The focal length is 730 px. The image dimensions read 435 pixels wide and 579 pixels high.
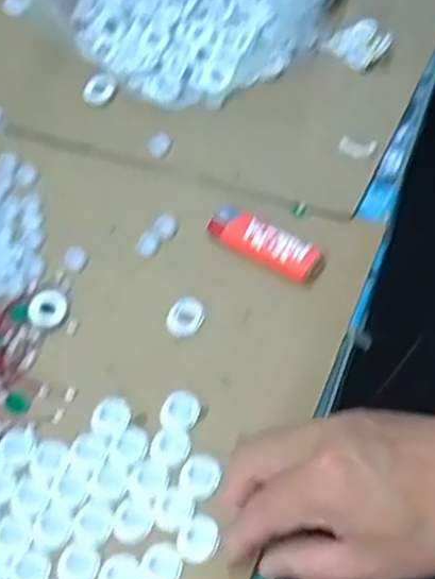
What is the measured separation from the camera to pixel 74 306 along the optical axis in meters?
0.50

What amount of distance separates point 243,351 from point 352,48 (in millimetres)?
264

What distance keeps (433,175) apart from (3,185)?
2.603 ft

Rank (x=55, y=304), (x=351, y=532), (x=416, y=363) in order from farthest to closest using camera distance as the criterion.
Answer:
(x=416, y=363) > (x=55, y=304) > (x=351, y=532)

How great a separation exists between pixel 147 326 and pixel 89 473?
4.11 inches

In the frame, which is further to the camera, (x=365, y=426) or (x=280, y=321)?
(x=280, y=321)

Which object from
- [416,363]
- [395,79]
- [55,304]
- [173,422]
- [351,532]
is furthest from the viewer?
[416,363]

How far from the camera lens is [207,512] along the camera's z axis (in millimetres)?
410

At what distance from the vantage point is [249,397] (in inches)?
17.58

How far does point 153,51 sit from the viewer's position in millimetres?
606

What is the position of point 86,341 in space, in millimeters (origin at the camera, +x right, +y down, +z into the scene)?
(-85, 35, 485)

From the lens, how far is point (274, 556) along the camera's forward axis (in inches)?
14.03

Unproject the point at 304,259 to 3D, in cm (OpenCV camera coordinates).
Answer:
(5.7, -1.9, 47.9)

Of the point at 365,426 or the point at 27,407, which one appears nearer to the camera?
the point at 365,426

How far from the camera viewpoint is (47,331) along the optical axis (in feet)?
1.61

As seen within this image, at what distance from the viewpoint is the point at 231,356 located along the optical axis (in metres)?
0.46

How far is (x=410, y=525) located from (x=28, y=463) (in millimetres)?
232

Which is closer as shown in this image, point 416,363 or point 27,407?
point 27,407

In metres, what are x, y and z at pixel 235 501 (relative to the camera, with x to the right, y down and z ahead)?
(0.009, 0.110, 0.371)

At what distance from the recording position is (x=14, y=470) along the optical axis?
0.44 metres

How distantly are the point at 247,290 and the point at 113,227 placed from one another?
0.11 metres

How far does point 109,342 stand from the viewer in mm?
484

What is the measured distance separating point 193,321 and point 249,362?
47mm
